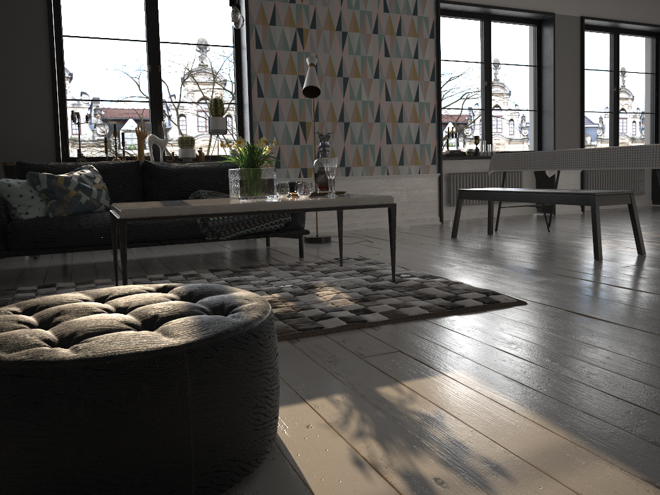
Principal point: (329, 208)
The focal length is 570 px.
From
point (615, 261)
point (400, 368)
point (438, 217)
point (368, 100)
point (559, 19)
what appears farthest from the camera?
point (559, 19)

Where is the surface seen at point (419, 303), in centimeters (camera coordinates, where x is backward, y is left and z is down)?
(-266, -42, 44)

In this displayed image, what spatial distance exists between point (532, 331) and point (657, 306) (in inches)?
30.3

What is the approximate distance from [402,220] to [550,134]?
2512 millimetres

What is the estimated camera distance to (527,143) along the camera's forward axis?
47.1 meters

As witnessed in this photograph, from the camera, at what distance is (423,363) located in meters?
1.92

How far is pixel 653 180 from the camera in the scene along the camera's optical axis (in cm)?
869

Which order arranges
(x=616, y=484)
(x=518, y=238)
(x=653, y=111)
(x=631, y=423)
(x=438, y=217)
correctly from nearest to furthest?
(x=616, y=484)
(x=631, y=423)
(x=518, y=238)
(x=438, y=217)
(x=653, y=111)

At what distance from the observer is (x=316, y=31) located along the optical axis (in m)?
6.09

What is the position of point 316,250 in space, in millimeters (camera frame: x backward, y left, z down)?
(-4767, 116, 350)

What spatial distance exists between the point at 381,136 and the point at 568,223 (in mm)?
2294

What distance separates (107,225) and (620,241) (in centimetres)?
404

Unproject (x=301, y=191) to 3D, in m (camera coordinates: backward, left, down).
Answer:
(-3.33, 0.16, -0.10)

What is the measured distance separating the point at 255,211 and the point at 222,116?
3049 millimetres

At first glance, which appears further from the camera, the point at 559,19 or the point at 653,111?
the point at 653,111

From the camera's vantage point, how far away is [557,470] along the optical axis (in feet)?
4.00

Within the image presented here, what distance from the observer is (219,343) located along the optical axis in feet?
3.67

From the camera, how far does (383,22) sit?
641 centimetres

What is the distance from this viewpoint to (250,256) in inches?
179

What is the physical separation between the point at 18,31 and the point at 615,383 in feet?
17.2

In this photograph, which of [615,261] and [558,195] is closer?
[615,261]

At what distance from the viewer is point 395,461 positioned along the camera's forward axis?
1277 mm

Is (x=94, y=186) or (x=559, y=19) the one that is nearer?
(x=94, y=186)
